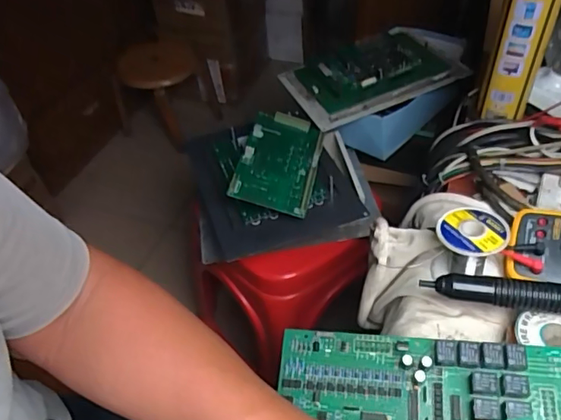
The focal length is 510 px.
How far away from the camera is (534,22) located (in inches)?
22.99

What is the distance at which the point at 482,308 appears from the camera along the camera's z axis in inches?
18.40

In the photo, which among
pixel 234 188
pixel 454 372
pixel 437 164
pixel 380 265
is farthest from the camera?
pixel 234 188

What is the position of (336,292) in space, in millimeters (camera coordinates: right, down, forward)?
(97, 142, 869)

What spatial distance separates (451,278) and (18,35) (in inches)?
56.34

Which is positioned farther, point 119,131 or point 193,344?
point 119,131

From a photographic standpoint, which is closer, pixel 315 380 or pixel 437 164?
pixel 315 380

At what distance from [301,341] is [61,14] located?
1280mm

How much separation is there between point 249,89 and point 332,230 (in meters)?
1.130

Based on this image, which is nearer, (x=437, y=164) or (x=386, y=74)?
(x=437, y=164)

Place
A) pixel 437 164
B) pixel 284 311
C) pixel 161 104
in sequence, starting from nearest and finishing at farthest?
pixel 437 164
pixel 284 311
pixel 161 104

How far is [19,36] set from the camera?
1432 millimetres

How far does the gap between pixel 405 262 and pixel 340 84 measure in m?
0.460

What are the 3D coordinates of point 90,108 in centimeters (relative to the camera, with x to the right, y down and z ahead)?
(-60.5, -32.4, 163.3)

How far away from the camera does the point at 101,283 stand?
1.207 feet

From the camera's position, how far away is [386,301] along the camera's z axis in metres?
0.567

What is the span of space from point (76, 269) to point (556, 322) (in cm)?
39.4

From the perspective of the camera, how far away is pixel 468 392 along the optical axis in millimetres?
397

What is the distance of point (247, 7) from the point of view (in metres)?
1.678

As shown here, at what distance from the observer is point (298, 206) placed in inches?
29.19

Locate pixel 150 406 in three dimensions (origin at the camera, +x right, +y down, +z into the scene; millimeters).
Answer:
(-88, 133, 345)

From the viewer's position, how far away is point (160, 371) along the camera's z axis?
1.132ft

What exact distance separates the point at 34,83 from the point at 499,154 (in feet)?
4.662
